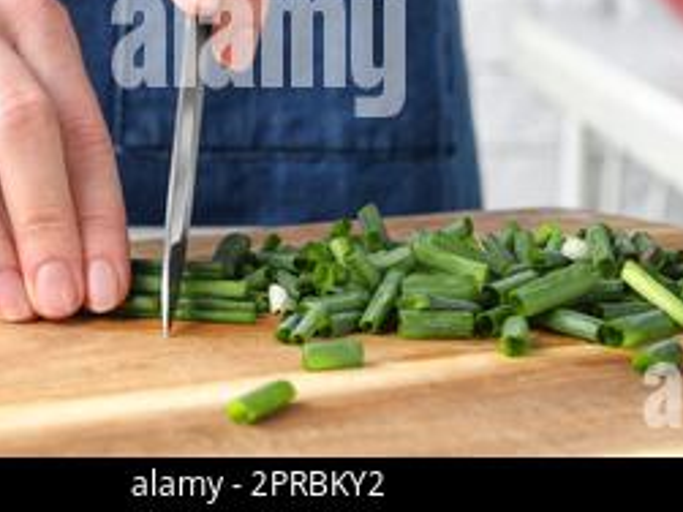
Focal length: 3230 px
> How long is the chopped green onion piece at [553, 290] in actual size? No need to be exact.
1 in
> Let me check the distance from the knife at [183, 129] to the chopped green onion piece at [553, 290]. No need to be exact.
5 in
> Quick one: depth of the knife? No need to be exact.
41 in
